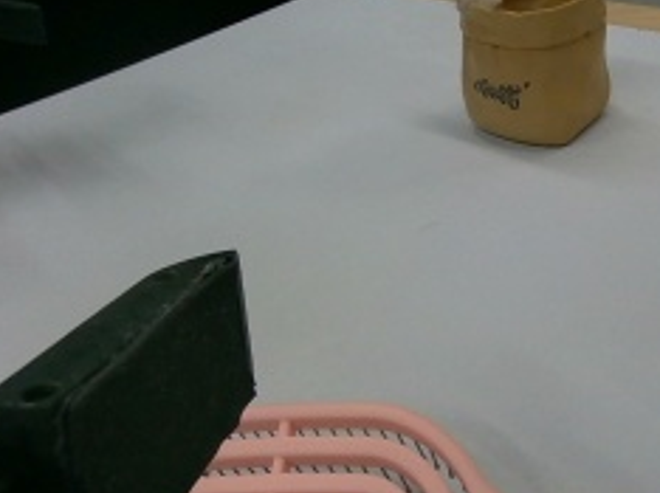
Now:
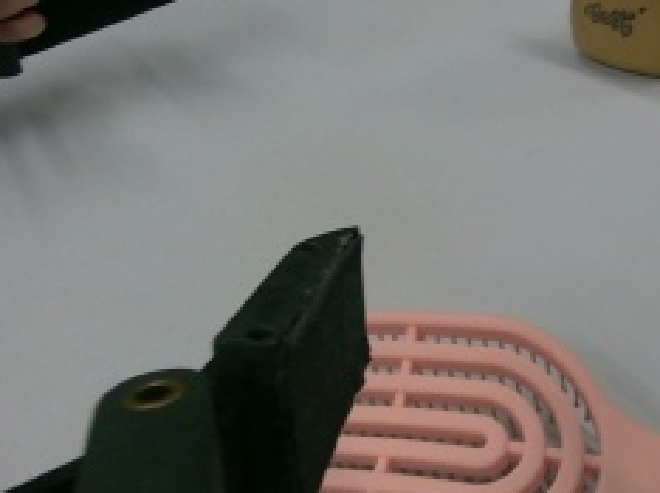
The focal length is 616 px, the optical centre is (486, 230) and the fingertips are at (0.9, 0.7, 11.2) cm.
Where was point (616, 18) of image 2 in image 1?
[503, 93]
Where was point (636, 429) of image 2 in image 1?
out of view
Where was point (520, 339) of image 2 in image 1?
[398, 426]
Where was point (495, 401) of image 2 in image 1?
out of view
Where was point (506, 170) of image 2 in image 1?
[400, 246]
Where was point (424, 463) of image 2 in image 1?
out of view
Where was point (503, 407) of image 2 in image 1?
out of view
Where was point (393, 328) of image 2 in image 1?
[266, 423]
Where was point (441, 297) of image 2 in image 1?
[330, 385]
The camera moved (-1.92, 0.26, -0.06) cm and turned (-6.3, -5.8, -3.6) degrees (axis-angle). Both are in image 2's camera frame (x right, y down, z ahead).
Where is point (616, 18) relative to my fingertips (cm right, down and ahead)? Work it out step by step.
Same point in image 1: (503, 93)
Lens distortion: small
Without the rotation = (503, 93) rotated by (6.3, 5.8, 3.6) degrees = (578, 22)
Disparity in x = 578 − 616 = -38 px
Pixels from centre = 578 − 486 = 92 px
Depth = (focal length × move right − pixels from centre × move ahead) ÷ disparity = (616 × (-1.92) − 92 × (-0.06)) ÷ (-38) = (-1182.72 − (-5.52)) ÷ (-38) = -1177.2 ÷ (-38) = 31.0 cm
Right of the camera = (x − centre x) × depth ÷ focal length = (616 − 486) × 31.0 ÷ 616 = 6.5 cm
Down from the camera = (y − centre y) × depth ÷ focal length = (18 − 230) × 31.0 ÷ 616 = -10.7 cm
From the fingertips = (right, down, depth) − fingertips = (6.5, -10.7, 31.0) − (0.9, 0.7, 11.2) = (5.6, -11.4, 19.8) cm
Between the fingers? no
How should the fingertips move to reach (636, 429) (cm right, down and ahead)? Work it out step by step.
Same point in image 1: out of view, so can't triangulate
Depth by eye ≈ 15.7 cm
Right of the camera = (x − centre x) × depth ÷ focal length = (636 − 486) × 15.7 ÷ 616 = 3.8 cm
Down from the camera = (y − centre y) × depth ÷ focal length = (429 − 230) × 15.7 ÷ 616 = 5.1 cm
From the fingertips = (right, down, depth) − fingertips = (3.8, 5.1, 15.7) − (0.9, 0.7, 11.2) = (2.9, 4.4, 4.5) cm
Between the fingers? no
